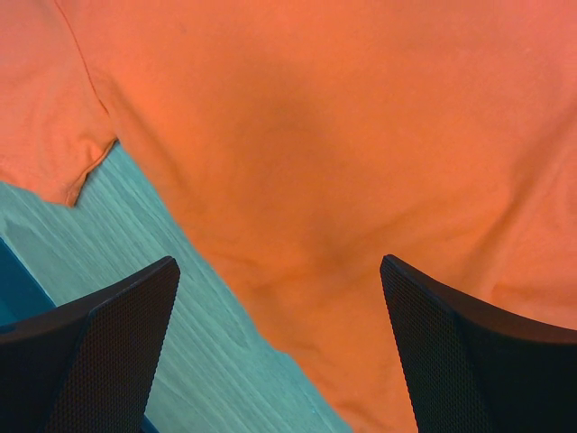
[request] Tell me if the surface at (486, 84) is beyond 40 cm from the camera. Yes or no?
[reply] no
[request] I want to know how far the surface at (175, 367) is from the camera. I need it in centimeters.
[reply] 28.2
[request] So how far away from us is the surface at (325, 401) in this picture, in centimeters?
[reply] 26.9
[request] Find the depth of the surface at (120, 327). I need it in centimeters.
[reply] 10.1
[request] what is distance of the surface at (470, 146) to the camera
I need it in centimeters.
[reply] 22.3
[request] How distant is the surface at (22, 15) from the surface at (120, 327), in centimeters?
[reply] 26.4
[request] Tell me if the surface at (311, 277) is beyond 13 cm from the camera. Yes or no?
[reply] yes
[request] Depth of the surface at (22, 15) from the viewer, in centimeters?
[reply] 24.6
